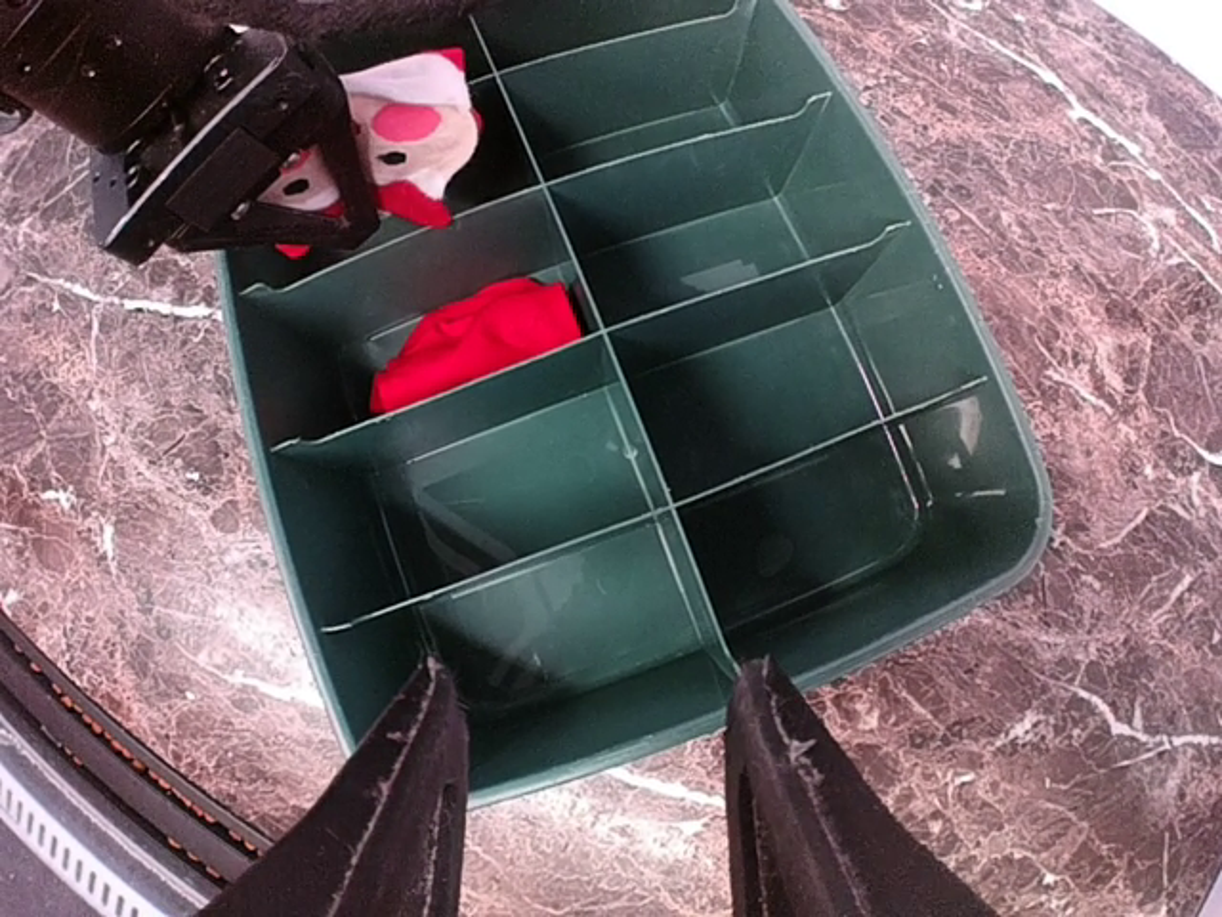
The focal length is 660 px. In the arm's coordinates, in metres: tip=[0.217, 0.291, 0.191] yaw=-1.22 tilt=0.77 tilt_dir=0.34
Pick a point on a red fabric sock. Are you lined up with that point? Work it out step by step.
Red fabric sock: pixel (520, 319)
Going straight down, the gripper lands at: (600, 611)
Error right in the picture ≈ -0.029 m
Error up in the picture ≈ 0.107 m
Picture right, in the arm's axes = (cos(yaw), sin(yaw)) = (cos(-1.22), sin(-1.22)) = (0.344, -0.939)
Picture up, in the arm's axes = (-sin(yaw), cos(yaw)) = (0.939, 0.344)
Move = error right · picture right + error up · picture up = -0.029 · (0.344, -0.939) + 0.107 · (0.939, 0.344) = (0.090, 0.064) m
Goal = tip + move = (0.217, 0.291) + (0.090, 0.064) = (0.307, 0.355) m
Length of the move = √(0.090² + 0.064²) = 0.110 m
Lined up (within 0.02 m)? 0.110 ≥ 0.02, so no
